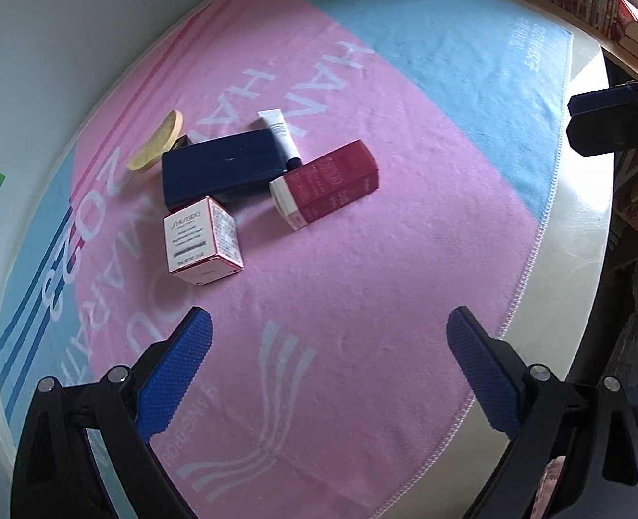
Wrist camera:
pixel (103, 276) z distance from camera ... 242 millimetres
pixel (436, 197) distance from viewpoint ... 201 millimetres
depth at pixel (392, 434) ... 166 millimetres
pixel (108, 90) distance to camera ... 350 millimetres
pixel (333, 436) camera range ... 173 millimetres
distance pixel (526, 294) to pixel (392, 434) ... 130 millimetres
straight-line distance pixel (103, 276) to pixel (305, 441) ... 239 millimetres
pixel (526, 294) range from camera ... 171 millimetres
